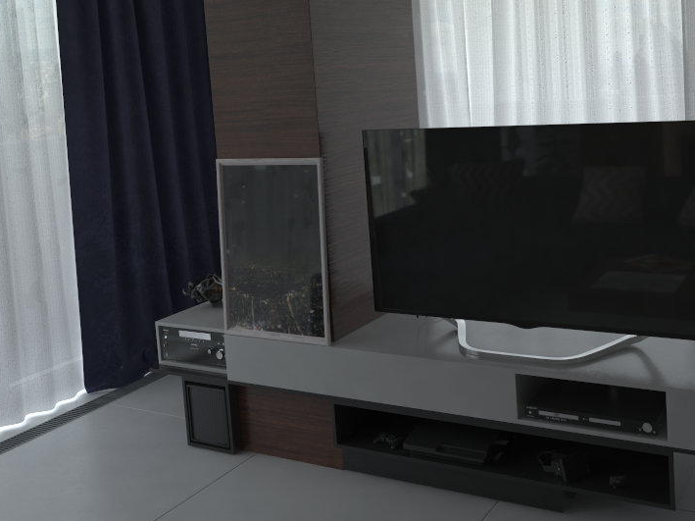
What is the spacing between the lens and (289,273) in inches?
132

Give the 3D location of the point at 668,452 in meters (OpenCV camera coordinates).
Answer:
(0.97, 0.58, 2.67)

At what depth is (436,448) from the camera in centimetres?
314

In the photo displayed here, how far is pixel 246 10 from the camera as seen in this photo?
3.23 meters

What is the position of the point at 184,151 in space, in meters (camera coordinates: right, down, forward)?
(-0.93, -0.62, 4.97)

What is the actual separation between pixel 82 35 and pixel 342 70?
67.5 inches

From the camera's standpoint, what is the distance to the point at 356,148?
134 inches

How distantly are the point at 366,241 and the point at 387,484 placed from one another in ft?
2.99

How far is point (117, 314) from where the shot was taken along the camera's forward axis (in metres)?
4.61

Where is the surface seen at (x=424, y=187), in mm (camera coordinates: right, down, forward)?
(284, -265, 3154)

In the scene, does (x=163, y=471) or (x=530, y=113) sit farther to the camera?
(x=530, y=113)

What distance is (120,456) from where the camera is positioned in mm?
3762

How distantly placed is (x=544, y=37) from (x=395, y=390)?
198cm

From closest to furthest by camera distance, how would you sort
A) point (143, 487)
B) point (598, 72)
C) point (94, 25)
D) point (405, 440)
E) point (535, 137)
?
point (535, 137) → point (405, 440) → point (143, 487) → point (598, 72) → point (94, 25)

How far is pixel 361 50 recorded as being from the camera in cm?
338

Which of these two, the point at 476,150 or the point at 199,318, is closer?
the point at 476,150

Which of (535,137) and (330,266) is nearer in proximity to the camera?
(535,137)

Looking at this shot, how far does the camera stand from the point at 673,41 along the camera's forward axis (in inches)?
151

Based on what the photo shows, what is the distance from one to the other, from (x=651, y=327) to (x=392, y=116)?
1401mm

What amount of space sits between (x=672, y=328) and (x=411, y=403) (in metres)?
0.94

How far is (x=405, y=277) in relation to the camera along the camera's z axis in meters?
3.29

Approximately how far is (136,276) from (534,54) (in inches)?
94.0

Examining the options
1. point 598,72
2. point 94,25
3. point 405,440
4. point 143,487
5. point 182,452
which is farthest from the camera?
point 94,25
